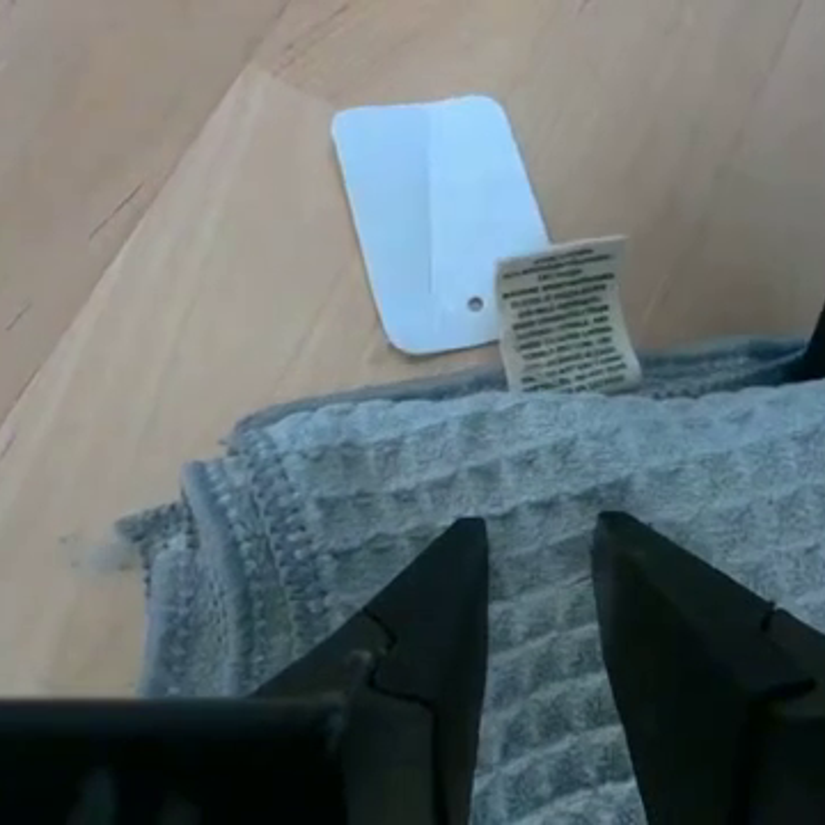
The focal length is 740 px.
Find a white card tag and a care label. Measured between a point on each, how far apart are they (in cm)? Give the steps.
White card tag: at (434, 218), depth ≈ 14.2 cm
Care label: at (564, 317), depth ≈ 14.0 cm
Gap across the image ≈ 3.1 cm
Depth gap = 14.2 - 14.0 = 0.2 cm
Distance = sqrt(gap across the image^2 + depth gap^2) = sqrt(3.1^2 + 0.2^2) = 3.1 cm
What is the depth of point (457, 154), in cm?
14.6
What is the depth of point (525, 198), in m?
0.15
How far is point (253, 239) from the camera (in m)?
0.14
